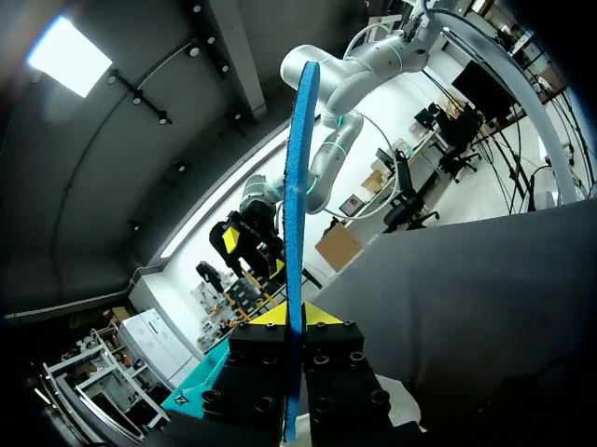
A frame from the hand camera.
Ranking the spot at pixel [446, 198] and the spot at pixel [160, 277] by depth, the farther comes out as the spot at pixel [160, 277].
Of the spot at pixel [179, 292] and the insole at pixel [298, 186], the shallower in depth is the insole at pixel [298, 186].
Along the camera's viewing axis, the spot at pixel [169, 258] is 3.36 m out.
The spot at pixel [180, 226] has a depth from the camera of 2.91 m.
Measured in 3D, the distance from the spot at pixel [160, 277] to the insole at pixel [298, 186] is 4.32 m.
